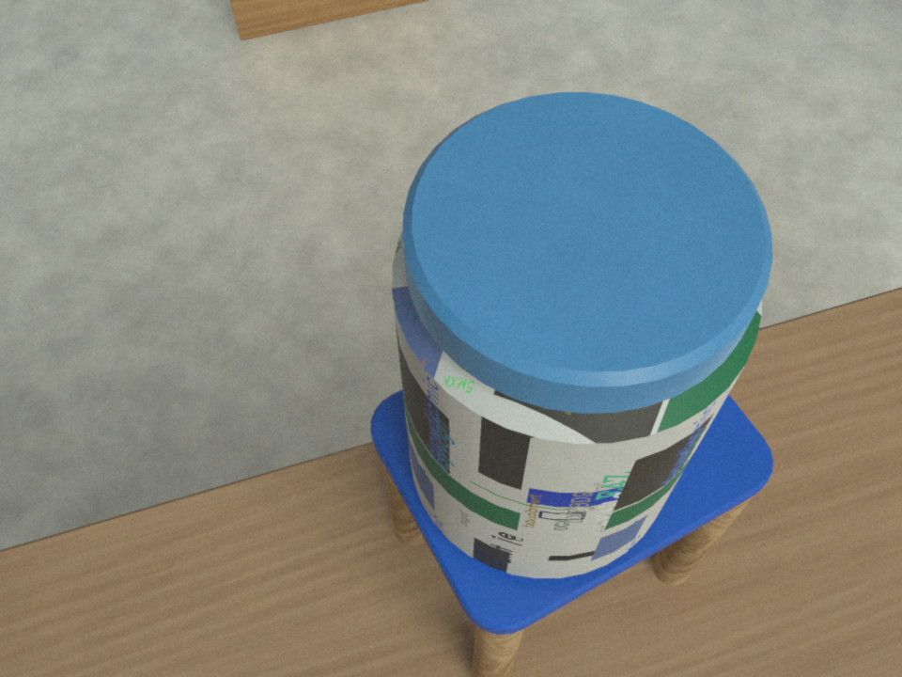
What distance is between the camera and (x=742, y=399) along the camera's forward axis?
42.0 centimetres

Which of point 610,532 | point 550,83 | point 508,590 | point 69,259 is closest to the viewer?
point 610,532

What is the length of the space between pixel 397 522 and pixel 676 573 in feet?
0.379

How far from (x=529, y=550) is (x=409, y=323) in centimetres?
8.3

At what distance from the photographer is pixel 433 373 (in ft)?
0.596

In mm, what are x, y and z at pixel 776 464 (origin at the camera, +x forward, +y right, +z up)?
(403, 148, -58)

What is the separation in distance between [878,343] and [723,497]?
20.9 centimetres

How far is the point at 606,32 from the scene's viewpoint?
1.442 metres

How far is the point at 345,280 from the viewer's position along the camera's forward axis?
119.3 cm

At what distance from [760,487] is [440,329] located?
0.154 meters

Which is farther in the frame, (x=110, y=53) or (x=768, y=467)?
(x=110, y=53)

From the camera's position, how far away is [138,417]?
3.574 feet

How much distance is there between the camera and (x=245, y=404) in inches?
43.24

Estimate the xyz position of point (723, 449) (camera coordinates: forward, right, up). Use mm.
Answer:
(283, 88, -36)

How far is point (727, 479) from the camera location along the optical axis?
278mm

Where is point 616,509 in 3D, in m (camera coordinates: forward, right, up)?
(0.212, 0.040, -0.041)

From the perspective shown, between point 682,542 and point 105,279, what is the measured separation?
1.036 m

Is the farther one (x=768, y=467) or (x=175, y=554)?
(x=175, y=554)

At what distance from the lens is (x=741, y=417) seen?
11.38 inches

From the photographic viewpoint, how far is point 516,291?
0.553 feet

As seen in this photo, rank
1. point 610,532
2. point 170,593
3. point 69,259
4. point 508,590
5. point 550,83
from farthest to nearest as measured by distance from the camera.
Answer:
point 550,83
point 69,259
point 170,593
point 508,590
point 610,532

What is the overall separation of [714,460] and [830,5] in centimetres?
144.1

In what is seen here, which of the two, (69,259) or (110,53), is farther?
(110,53)
